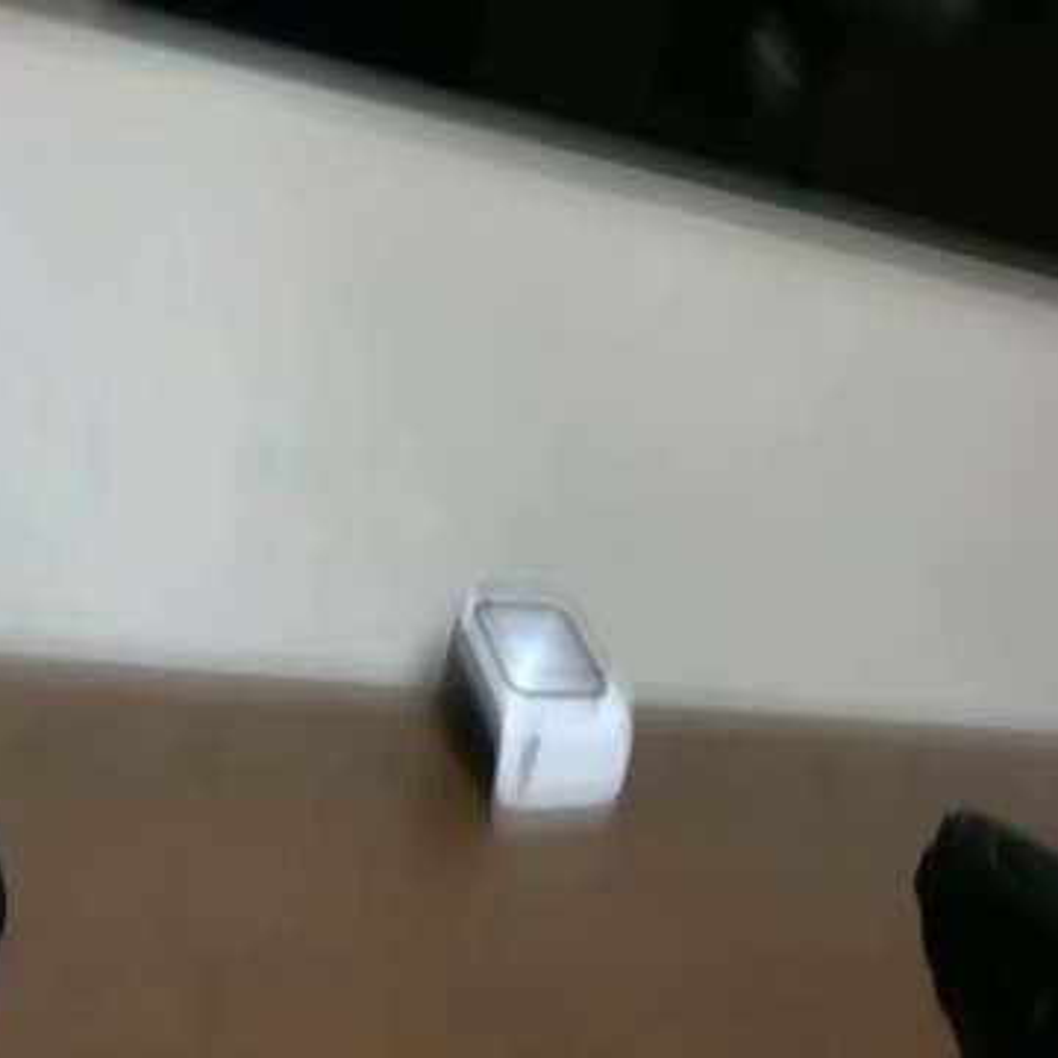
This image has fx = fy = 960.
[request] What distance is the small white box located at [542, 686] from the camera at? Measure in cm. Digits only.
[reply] 57
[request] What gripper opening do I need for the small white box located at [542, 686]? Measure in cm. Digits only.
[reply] 10
